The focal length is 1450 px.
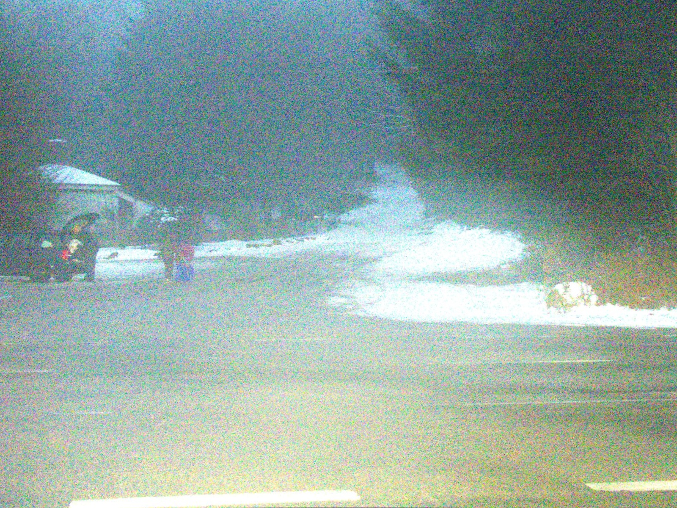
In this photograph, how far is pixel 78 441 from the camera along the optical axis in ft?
33.2

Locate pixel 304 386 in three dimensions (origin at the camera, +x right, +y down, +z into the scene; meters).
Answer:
(-0.32, 1.23, 13.54)

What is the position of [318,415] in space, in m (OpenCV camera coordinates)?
(-0.15, 1.27, 11.52)

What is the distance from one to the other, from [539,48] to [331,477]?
3092 centimetres

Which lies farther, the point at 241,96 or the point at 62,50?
the point at 241,96

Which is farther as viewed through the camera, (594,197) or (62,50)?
(62,50)

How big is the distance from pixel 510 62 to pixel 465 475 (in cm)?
3101

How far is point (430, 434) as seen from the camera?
10380mm

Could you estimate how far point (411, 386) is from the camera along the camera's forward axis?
43.3 feet

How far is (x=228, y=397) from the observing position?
503 inches

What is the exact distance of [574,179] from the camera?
42582 mm

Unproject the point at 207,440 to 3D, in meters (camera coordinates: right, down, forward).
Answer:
(-0.91, 1.29, 10.05)

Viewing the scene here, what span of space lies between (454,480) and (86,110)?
123ft

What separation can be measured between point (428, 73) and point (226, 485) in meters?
36.0

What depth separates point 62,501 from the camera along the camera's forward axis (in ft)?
26.0

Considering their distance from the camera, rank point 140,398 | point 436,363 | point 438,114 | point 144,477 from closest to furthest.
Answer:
point 144,477 < point 140,398 < point 436,363 < point 438,114

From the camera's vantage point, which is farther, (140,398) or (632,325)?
(632,325)

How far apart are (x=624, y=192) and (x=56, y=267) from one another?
15.8 meters

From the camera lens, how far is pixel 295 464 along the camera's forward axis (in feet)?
29.9

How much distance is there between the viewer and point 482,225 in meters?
40.5

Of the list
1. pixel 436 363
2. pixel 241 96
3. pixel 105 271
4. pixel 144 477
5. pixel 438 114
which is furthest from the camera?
pixel 241 96

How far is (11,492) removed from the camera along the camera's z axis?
26.7 feet

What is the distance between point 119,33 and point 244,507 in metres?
39.7
